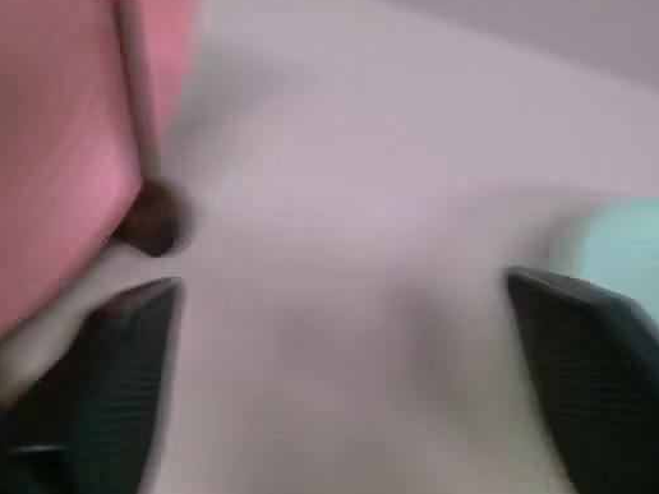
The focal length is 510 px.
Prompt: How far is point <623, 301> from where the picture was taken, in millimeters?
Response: 77 mm.

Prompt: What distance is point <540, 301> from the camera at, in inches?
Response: 3.5 in.

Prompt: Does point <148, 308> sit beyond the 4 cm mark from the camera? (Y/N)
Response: Y.

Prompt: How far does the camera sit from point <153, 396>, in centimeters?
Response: 7.8 cm.

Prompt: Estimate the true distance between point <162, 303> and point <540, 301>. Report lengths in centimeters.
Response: 6.6 cm.

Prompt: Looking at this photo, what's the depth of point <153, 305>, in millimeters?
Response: 81 mm.

